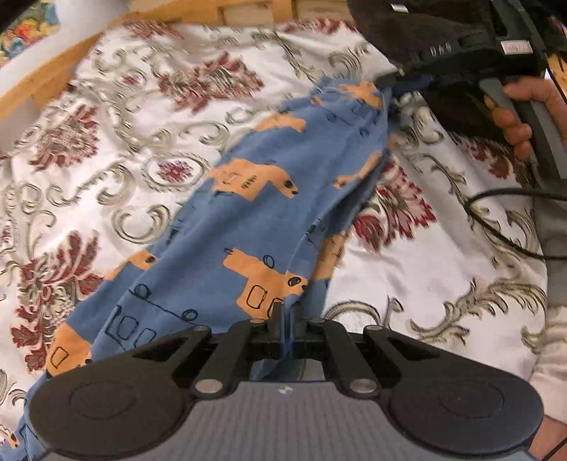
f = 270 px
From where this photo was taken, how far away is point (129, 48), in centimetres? Its depth is about 37.2 centimetres.
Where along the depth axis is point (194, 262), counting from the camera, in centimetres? Roughly 18.5 centimetres.
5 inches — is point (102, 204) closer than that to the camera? No.
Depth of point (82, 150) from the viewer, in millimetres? Approximately 312 millimetres.
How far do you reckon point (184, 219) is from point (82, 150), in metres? About 0.296 metres, straight-line.
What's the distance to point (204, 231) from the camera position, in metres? Its depth is about 0.190 metres.
